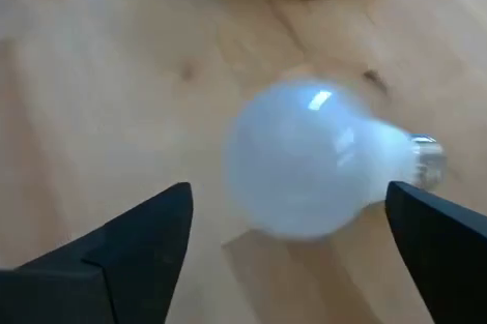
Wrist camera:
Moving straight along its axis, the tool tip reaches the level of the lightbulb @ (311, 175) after 0.018 metres.
